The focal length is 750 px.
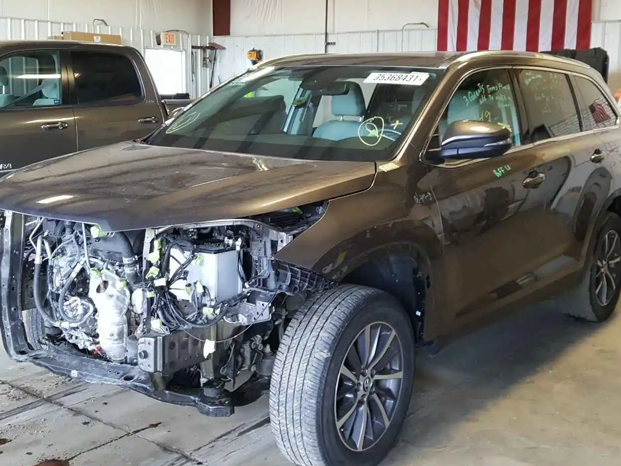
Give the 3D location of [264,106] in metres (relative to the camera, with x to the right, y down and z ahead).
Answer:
(-0.23, -0.62, 3.68)

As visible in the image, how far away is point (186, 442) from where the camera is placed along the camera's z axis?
320cm

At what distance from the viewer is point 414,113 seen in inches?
124

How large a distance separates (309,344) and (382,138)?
96 cm

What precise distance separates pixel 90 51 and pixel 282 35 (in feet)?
27.5

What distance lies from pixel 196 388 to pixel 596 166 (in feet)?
8.80

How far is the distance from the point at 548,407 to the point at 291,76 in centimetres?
203

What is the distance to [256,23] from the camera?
15.1m

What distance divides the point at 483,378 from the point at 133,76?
4.56 meters

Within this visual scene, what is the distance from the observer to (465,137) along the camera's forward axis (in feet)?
9.59

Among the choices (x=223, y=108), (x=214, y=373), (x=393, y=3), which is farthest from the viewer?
(x=393, y=3)

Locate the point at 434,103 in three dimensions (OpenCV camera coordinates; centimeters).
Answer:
(52, -54, 316)

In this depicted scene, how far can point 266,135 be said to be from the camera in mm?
3406

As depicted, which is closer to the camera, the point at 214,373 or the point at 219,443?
the point at 214,373

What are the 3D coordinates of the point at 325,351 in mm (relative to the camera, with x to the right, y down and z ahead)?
(52, 409, 2624)

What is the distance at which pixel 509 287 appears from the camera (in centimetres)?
356

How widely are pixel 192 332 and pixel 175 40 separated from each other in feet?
42.1

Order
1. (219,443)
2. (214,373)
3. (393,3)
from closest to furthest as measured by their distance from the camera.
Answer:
(214,373)
(219,443)
(393,3)

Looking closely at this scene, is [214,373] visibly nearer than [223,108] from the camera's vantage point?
Yes

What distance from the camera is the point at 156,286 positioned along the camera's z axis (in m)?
2.58

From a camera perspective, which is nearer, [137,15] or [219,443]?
[219,443]

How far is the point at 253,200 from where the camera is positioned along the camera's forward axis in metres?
2.49

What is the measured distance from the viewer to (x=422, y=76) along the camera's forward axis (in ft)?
10.9
